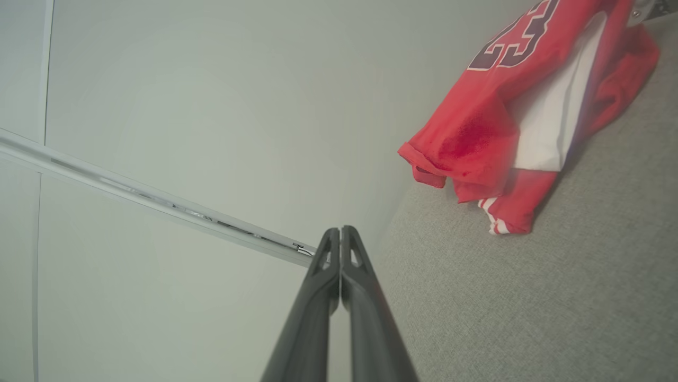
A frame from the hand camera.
**Question:** Along the viewing direction, how far away is the spot at (550,205)?
**Answer:** About 0.196 m.

**Question:** What's the range from the camera to the spot at (540,237)?
**Answer:** About 0.189 m.

**Question:** What's the distance between the spot at (550,205) and the spot at (224,21)?
**Answer:** About 0.743 m.

**Question:** In this image, is the spot at (537,146) over 0.38 m away from the camera? Return a boolean.
**Answer:** False

**Question:** In the actual world, the spot at (540,237) is how far from the spot at (537,146)?
**Answer:** About 0.074 m.

**Question:** distance from camera to the spot at (577,163)?
**Answer:** About 0.194 m.

**Question:** quick q: the spot at (526,288) under 0.35 m from the cam? Return a boolean.
**Answer:** True

